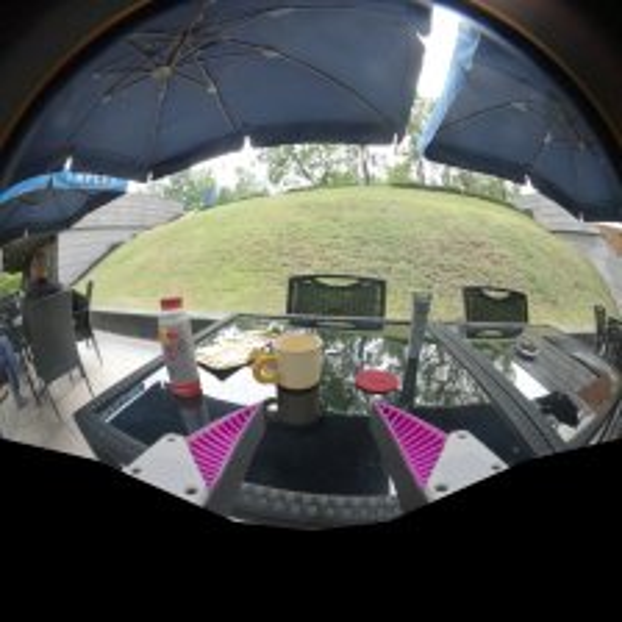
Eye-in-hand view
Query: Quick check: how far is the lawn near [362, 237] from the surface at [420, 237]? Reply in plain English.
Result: The lawn near [362, 237] and the surface at [420, 237] sit about 1.04 m from each other.
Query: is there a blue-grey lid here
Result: no
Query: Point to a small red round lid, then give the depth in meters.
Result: [376, 379], 0.46 m
